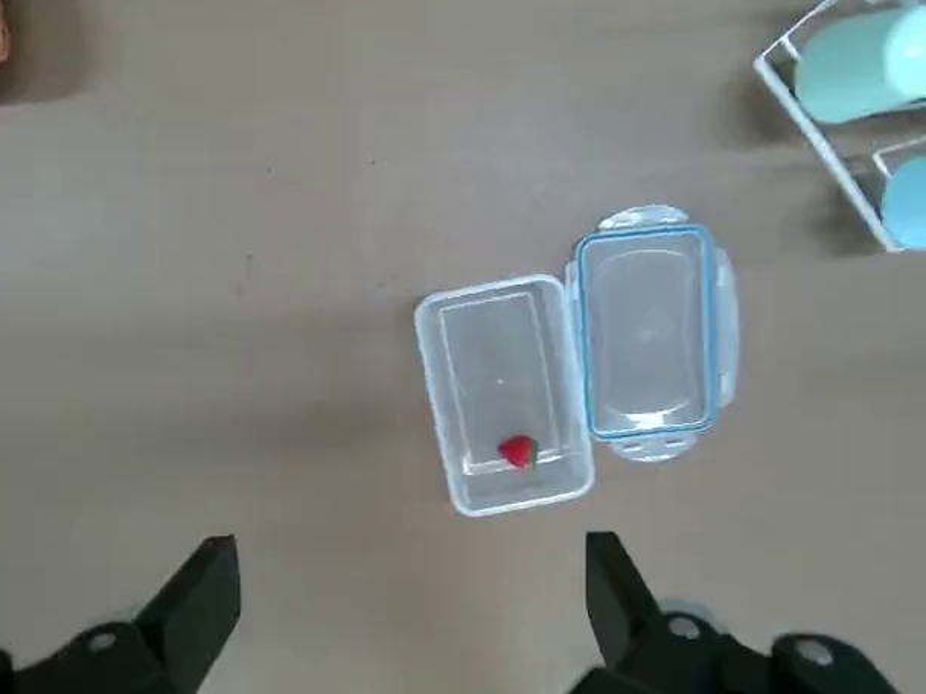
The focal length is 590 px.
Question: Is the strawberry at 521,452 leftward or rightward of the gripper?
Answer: Right, judging by the image.

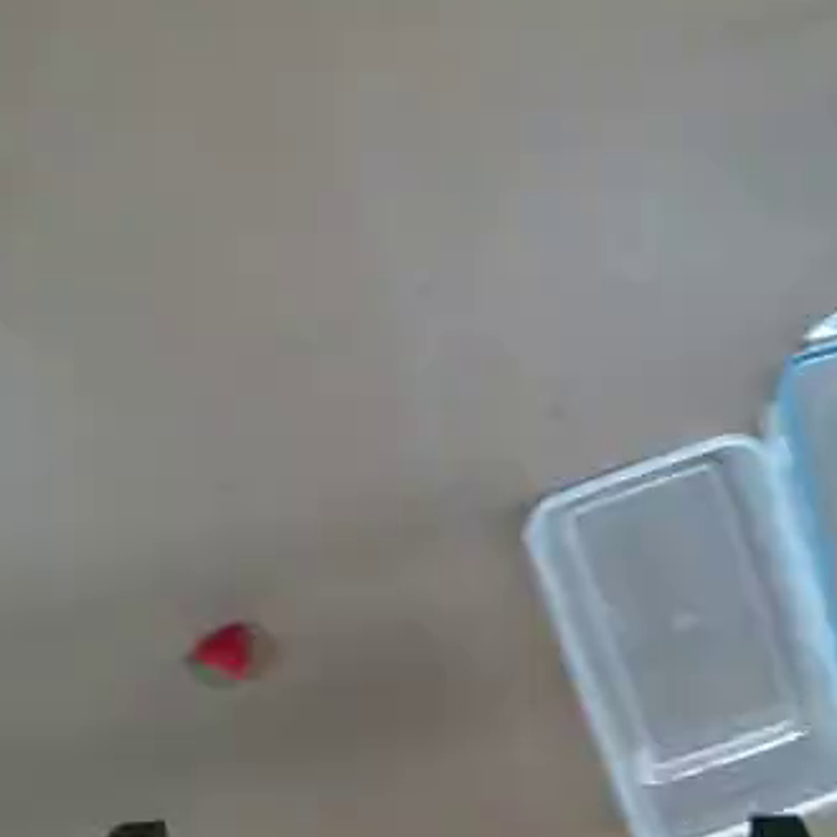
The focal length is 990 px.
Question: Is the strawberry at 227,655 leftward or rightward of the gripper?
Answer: Left, judging by the image.

